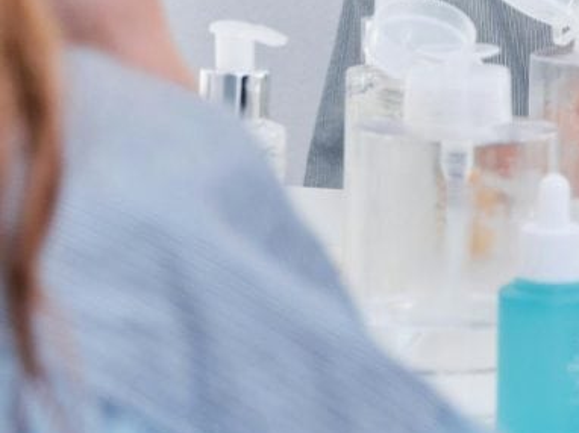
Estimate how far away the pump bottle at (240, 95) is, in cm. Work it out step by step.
Opposite edges: (282, 34), (281, 180)
Physical span ≈ 5.5 cm
Span in pixels = sqrt((282 - 281)^2 + (180 - 34)^2) = 146 px
Focal length ≈ 4020 px
Distance = focal length * physical span / span in pixels = 4020 * 5.5 / 146 = 151.4 cm
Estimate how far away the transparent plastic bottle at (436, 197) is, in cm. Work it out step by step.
Opposite edges: (453, 57), (442, 374)
Physical span ≈ 11.0 cm
Span in pixels = sqrt((453 - 442)^2 + (374 - 57)^2) = 317 px
Distance = focal length * physical span / span in pixels = 4020 * 11.0 / 317 = 139.5 cm
